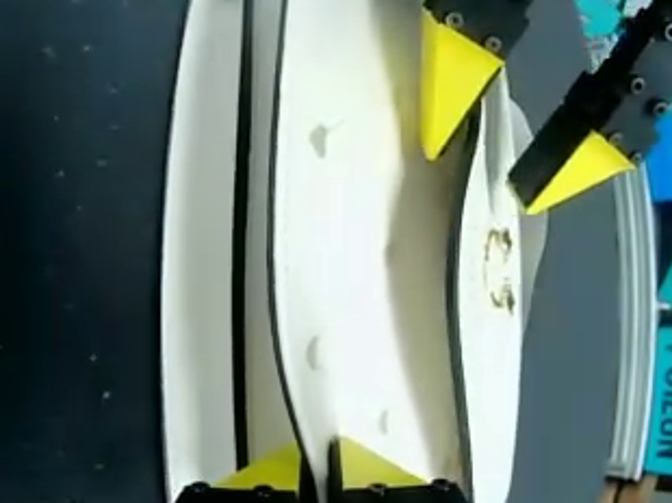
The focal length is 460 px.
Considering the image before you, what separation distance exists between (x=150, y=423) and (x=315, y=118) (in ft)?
0.313

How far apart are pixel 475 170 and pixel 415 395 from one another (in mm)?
70

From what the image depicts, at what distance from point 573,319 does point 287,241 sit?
347mm

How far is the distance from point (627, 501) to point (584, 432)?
67.2 centimetres

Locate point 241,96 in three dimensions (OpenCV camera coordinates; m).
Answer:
(-0.031, -0.052, 0.146)

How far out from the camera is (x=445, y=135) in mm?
134

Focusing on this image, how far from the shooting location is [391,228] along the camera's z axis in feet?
0.409

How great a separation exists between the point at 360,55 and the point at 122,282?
0.090m

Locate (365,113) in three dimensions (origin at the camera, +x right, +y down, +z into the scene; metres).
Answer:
(0.008, -0.036, 0.118)

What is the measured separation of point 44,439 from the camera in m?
0.097

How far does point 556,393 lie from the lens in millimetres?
327

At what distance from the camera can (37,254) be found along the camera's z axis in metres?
0.101

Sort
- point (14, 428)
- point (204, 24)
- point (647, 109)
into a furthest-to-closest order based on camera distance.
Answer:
point (204, 24) → point (647, 109) → point (14, 428)

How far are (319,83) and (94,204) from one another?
0.068m

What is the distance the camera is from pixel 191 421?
125 mm

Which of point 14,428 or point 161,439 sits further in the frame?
point 161,439

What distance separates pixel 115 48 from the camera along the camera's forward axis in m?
0.118

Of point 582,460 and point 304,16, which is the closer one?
point 304,16

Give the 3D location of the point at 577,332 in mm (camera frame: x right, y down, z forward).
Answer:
(218, 71, 369)

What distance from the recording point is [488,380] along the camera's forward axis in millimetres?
137

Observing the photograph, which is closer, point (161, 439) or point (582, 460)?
point (161, 439)

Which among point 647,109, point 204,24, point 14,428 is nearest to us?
point 14,428

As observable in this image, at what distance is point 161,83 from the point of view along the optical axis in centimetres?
12.9
